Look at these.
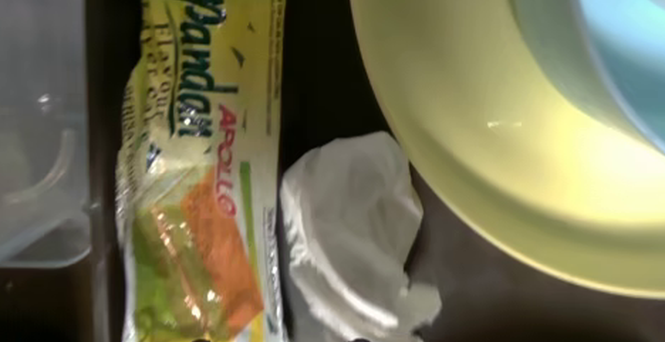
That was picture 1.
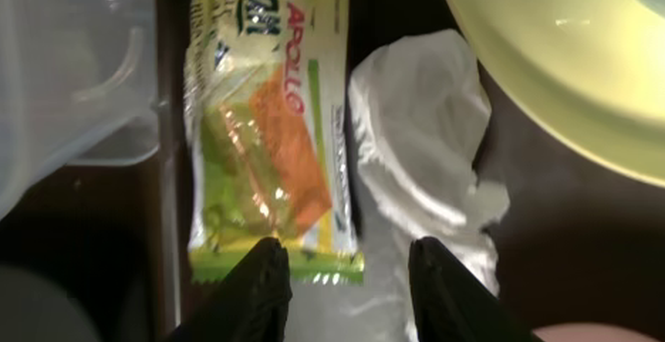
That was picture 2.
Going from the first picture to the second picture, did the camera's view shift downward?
Yes
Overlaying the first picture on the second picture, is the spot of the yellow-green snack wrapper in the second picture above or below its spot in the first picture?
Above
